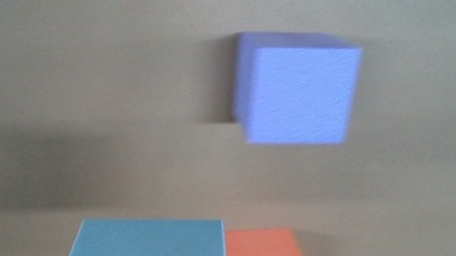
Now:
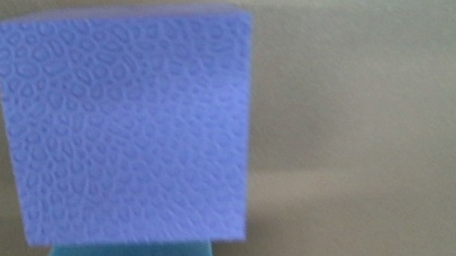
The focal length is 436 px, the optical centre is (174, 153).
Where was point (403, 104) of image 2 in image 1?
[415, 86]
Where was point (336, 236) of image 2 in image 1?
[374, 158]
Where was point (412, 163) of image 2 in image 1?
[417, 118]
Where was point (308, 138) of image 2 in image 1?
[365, 103]
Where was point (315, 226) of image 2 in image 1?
[363, 152]
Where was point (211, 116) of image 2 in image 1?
[347, 87]
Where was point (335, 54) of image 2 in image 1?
[383, 59]
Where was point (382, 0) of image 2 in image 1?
[409, 33]
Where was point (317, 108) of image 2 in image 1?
[371, 87]
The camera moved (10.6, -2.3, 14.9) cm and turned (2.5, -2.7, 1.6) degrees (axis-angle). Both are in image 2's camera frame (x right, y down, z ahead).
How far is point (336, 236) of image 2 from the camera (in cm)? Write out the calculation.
Match in image 1: (374, 158)
Lens distortion: small
Corrected for the turn = (374, 158) rotated by (-2.5, 2.7, -1.6) degrees = (400, 171)
Shift in y = 171 - 236 = -65 px
Pixels from centre = 171 - 153 = 18 px
Depth = (focal length × move down - pixels from centre × move ahead) / shift = (436 × (-2.3) - 18 × 14.9) / (-65) = (-1002.8 - 268.2) / (-65) = -1271 / (-65) = 19.6 cm
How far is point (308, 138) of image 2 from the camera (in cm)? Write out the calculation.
Match in image 1: (365, 103)
Lens distortion: small
Corrected for the turn = (365, 103) rotated by (-2.5, 2.7, -1.6) degrees = (388, 116)
Shift in x = 388 - 308 = 80 px
Pixels from centre = 388 - 174 = 214 px
Depth = (focal length × move right - pixels from centre × move ahead) / shift = (436 × 10.6 - 214 × 14.9) / 80 = (4621.6 - 3188.6) / 80 = 1433 / 80 = 17.9 cm
